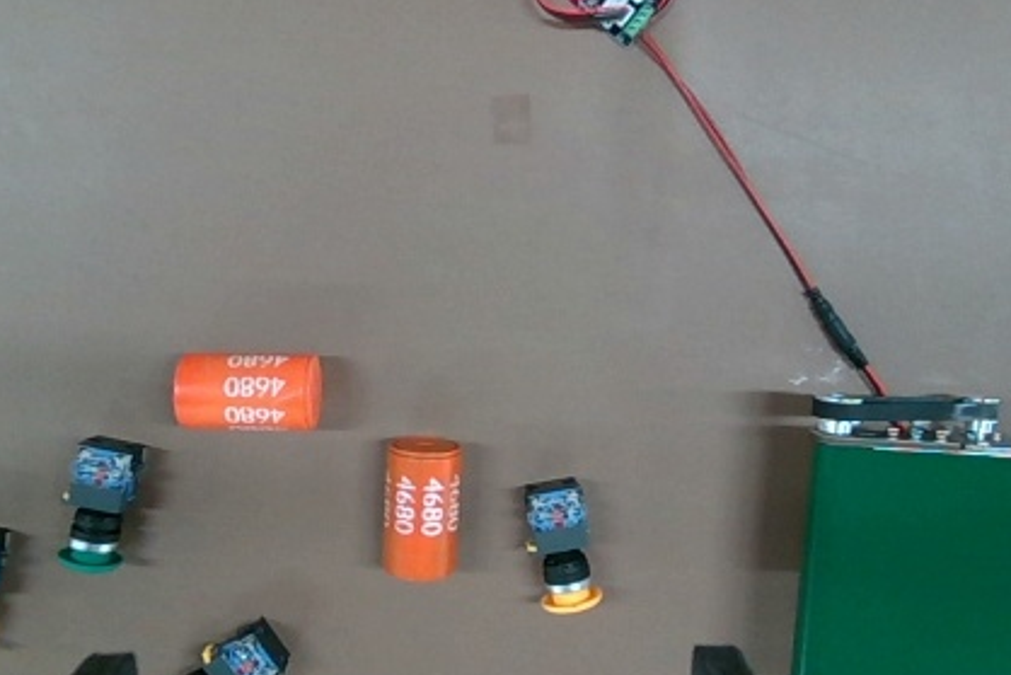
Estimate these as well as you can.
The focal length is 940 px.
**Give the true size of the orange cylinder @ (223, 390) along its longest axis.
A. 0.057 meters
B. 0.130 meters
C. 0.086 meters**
C

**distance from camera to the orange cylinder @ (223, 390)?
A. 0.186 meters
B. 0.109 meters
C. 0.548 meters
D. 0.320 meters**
C

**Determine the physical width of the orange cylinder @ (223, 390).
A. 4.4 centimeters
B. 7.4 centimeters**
A

